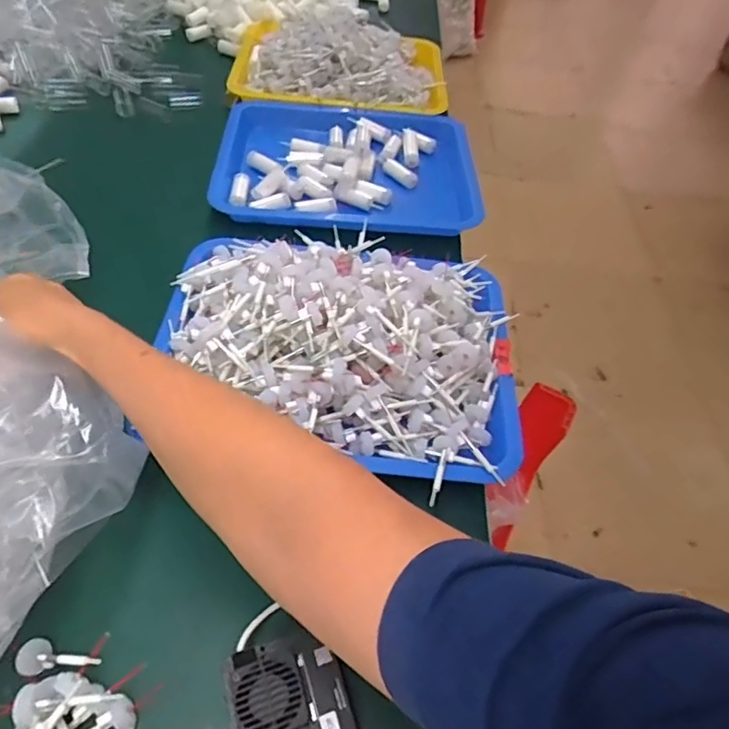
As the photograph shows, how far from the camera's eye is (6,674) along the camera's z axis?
1.161 ft

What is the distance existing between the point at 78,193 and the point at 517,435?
25.72 inches

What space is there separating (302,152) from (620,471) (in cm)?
107.5

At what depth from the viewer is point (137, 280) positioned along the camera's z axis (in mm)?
758

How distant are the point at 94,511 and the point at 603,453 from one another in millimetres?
1254

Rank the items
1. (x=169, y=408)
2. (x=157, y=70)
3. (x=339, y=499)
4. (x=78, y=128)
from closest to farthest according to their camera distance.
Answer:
(x=339, y=499)
(x=169, y=408)
(x=78, y=128)
(x=157, y=70)

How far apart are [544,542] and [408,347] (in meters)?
1.098

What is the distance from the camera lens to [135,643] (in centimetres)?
39.6

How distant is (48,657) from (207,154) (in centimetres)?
60.9

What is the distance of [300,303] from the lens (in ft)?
1.511

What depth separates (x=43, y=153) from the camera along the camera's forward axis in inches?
28.76

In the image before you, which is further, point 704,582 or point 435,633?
point 704,582

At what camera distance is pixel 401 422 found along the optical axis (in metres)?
0.479

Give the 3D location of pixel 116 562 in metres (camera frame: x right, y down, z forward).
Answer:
(-0.180, 0.144, 0.400)

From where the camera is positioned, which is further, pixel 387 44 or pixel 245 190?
pixel 387 44

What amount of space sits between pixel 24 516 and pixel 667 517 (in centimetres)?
141.1

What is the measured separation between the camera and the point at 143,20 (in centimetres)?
97.2

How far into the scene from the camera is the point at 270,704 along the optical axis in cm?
32.6

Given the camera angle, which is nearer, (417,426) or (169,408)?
(169,408)

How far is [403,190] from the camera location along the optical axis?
72.9 centimetres

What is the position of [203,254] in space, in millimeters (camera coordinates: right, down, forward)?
(-168, -115, 569)

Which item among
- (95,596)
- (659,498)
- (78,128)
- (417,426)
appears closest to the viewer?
(95,596)

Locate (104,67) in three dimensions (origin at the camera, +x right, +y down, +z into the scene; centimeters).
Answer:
(-39.8, -45.4, 83.0)
